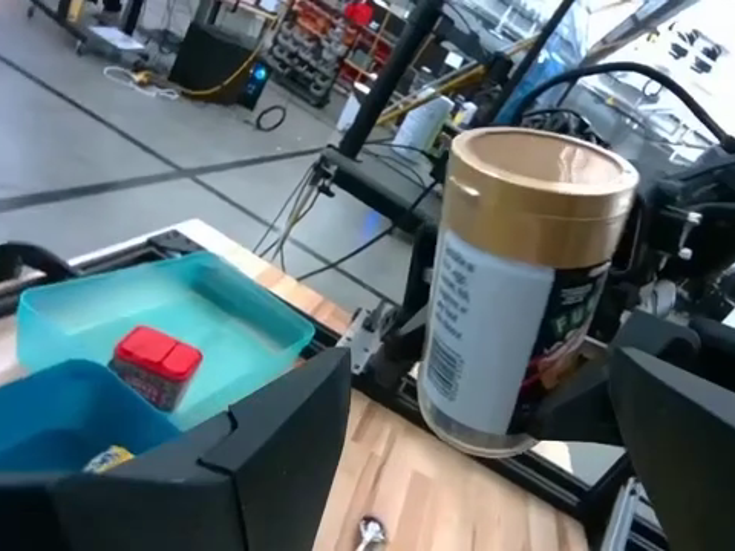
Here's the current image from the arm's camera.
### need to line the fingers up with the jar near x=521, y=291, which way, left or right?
Right!

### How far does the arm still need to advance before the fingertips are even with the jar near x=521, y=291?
About 4 centimetres.

